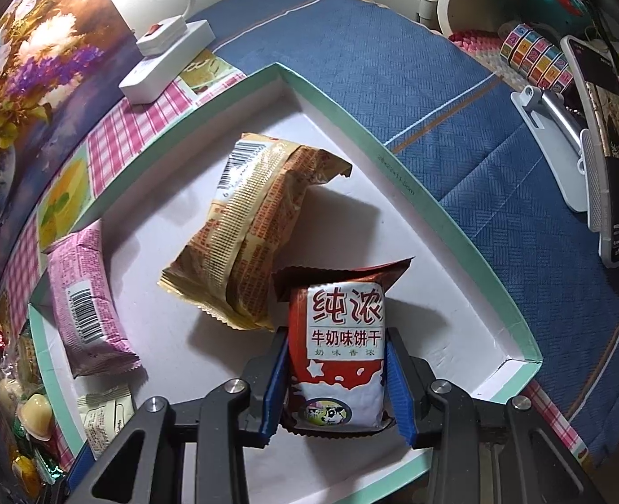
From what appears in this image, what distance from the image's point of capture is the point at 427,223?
0.416 ft

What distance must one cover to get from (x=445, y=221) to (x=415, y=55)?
0.563ft

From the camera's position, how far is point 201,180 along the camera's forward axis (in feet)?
0.558

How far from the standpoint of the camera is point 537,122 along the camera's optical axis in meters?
0.145

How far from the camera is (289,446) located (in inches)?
4.68

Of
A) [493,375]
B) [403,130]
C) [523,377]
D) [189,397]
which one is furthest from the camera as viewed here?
[403,130]

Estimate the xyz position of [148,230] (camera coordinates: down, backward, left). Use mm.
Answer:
(-16, -168, 112)

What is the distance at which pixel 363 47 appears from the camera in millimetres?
190

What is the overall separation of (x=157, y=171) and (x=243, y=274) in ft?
0.399

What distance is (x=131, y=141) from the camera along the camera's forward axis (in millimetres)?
203

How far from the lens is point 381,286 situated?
0.109 meters

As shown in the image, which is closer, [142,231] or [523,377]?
[523,377]

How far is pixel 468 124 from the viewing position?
0.506ft

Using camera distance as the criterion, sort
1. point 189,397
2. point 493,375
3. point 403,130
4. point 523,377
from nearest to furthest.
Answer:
1. point 523,377
2. point 493,375
3. point 189,397
4. point 403,130

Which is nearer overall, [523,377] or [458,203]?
[523,377]

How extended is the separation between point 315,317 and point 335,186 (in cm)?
8.0

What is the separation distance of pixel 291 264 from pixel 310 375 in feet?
0.204

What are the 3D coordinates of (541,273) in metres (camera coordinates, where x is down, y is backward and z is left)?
(0.012, -0.120, -0.137)

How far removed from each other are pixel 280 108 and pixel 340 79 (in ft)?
0.173

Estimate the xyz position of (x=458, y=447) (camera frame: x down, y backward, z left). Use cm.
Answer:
(4.7, -4.7, -3.5)

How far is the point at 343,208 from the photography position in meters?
0.148

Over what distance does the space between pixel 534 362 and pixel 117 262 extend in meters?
0.259
